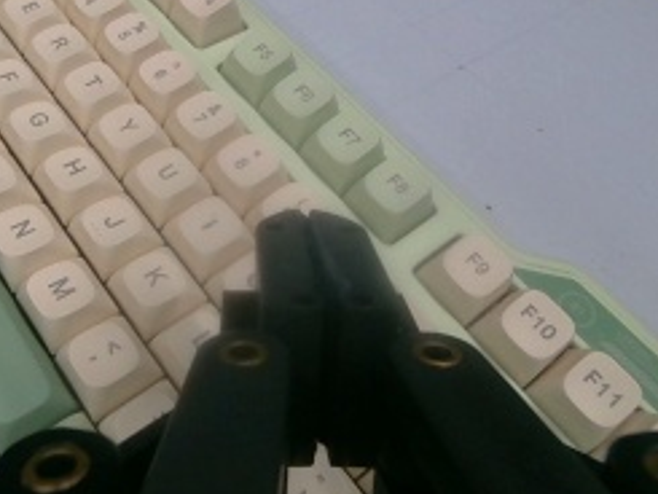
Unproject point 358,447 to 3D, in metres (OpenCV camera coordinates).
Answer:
(0.004, 0.027, 0.081)

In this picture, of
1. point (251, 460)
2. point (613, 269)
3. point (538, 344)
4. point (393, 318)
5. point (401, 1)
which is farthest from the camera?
point (401, 1)

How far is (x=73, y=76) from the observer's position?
0.156m

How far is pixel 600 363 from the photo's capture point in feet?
0.455

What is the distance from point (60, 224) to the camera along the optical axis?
140 mm

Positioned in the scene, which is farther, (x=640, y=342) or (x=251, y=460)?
(x=640, y=342)

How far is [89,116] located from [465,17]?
186mm

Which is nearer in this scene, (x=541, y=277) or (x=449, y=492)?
(x=449, y=492)

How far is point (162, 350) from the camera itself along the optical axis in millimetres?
126

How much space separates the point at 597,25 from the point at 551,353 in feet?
0.702

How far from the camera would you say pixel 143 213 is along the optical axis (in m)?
0.144

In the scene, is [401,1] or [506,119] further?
[401,1]

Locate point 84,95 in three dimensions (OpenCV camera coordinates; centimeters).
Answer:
(-6.8, -4.2, 15.4)

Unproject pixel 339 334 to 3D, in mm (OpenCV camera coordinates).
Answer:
(1, 11, 78)

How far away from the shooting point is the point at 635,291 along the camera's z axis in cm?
20.9

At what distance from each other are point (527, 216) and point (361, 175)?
0.083 metres

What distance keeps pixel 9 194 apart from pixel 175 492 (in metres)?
0.111

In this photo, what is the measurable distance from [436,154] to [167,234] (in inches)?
4.52

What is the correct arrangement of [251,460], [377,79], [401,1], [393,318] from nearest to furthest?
1. [251,460]
2. [393,318]
3. [377,79]
4. [401,1]

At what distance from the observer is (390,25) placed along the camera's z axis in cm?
25.6

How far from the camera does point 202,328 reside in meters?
0.128

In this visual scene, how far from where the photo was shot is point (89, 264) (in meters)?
0.136
